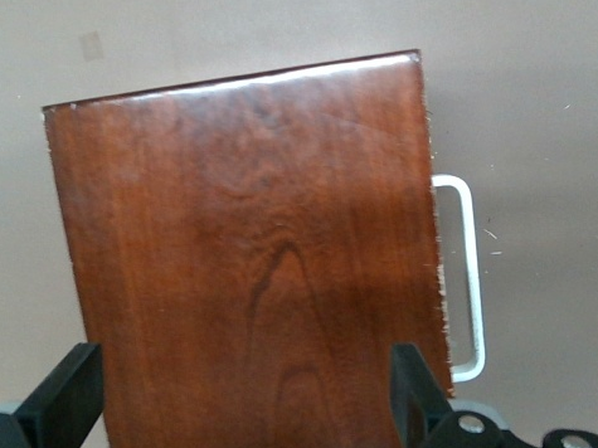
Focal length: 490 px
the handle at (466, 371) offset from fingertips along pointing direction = 21.2 cm
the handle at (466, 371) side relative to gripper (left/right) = right
